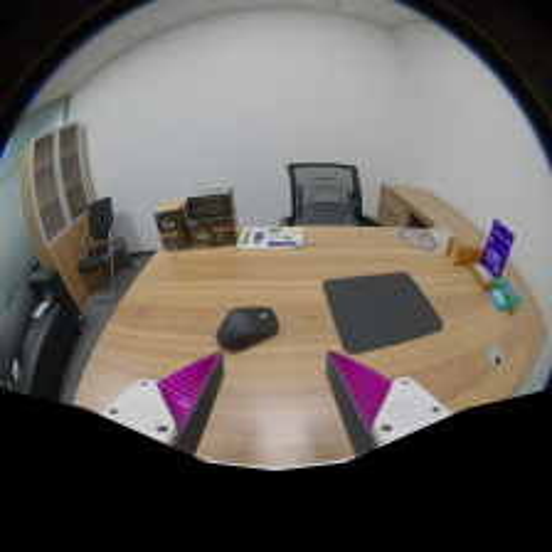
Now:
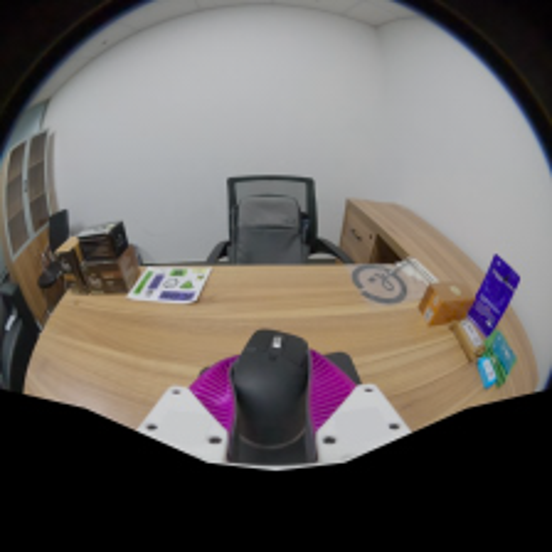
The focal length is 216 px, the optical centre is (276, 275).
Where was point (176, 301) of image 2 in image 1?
[283, 247]
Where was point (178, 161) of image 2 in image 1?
[228, 150]
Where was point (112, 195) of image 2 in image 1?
[160, 182]
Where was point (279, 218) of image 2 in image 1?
[334, 196]
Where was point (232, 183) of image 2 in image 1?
[292, 169]
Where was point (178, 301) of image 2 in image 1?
[285, 247]
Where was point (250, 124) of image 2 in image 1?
[293, 118]
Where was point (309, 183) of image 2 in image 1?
[353, 170]
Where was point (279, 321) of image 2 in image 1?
[362, 256]
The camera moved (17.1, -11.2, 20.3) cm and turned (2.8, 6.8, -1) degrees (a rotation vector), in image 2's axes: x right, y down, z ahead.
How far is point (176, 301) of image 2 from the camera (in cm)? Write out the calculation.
Same point in image 1: (283, 247)
Lens distortion: too large to triangulate
Depth by eye ~ 44.0 cm
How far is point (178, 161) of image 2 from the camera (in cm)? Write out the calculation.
Same point in image 1: (228, 150)
Lens distortion: too large to triangulate
Depth by eye ~ 131.6 cm
